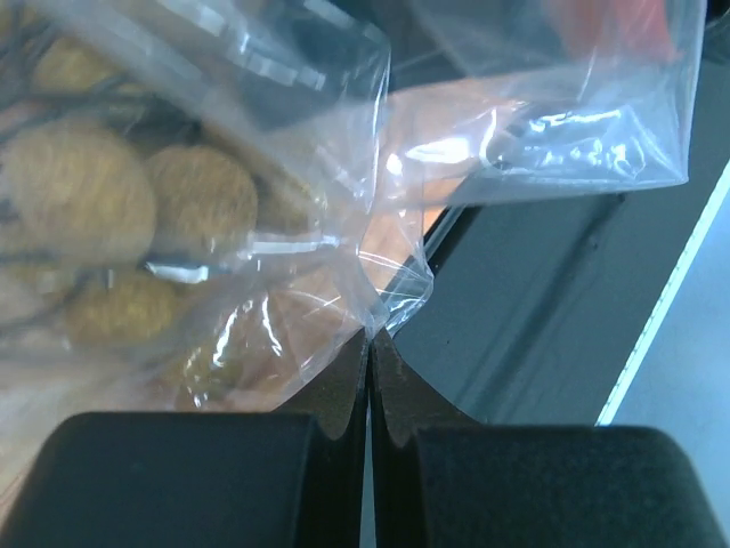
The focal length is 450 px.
In this image, the surface at <445, 359> is behind the surface at <477, 444> by roughly 14.1 centimeters.
In this image, the surface at <684, 441> is behind the surface at <601, 305> by roughly 3.5 centimeters.
In this image, the surface at <358, 158> is behind the surface at <154, 183> by roughly 3.2 centimeters.
